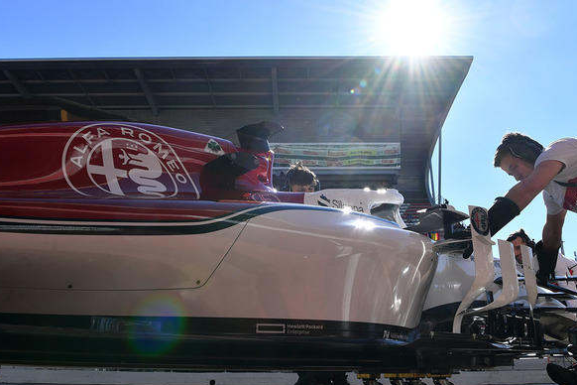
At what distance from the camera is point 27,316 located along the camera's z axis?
6.84 feet

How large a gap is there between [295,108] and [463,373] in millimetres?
10304

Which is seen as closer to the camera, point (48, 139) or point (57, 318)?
point (57, 318)

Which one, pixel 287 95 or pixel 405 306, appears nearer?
pixel 405 306

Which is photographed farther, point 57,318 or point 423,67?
point 423,67

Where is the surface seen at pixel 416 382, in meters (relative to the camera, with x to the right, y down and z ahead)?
(0.94, 1.39, 3.89)

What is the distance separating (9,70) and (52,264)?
1510 cm

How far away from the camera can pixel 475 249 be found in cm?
264

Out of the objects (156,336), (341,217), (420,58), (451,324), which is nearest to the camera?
(156,336)

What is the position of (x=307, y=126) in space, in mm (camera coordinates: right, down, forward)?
(611, -2093, 16489)

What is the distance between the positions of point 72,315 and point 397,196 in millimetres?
2114

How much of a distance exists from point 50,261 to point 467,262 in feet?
8.41

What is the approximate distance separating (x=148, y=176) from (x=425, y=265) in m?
1.48

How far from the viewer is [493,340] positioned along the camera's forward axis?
303cm

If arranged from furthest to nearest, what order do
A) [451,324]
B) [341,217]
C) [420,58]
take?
[420,58]
[451,324]
[341,217]

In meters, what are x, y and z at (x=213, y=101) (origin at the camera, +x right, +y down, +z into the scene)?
(-2.34, -2.85, 16.24)

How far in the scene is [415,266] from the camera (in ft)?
8.42

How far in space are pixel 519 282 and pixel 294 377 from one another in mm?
4971

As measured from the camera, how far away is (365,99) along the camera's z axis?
53.3 ft

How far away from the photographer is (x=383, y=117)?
16.5 metres

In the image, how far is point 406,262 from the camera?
2521mm

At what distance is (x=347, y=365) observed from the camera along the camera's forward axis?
92.5 inches

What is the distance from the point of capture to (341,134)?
16499mm
